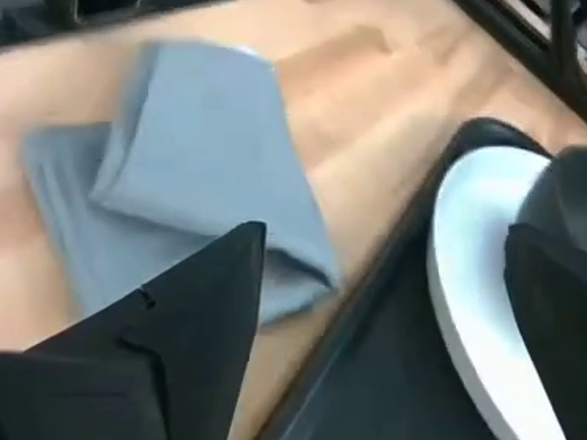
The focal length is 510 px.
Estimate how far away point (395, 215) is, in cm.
32.0
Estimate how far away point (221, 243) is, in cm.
9.5
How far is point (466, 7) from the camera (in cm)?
59.4
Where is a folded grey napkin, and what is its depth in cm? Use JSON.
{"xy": [185, 182], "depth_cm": 21.1}
